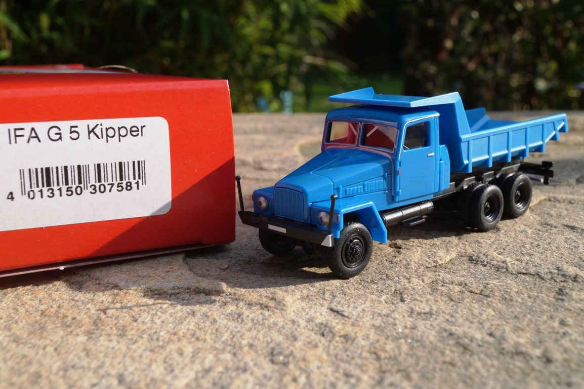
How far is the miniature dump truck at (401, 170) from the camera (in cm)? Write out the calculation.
Opposite edges: (246, 223), (566, 114)
Real size ≈ 8.0 cm
Apparent size = √((566 − 246)² + (223 − 114)²) = 338 px
Focal length ≈ 730 px
Depth = focal length × real size ÷ apparent size = 730 × 8.0 ÷ 338 = 17.3 cm
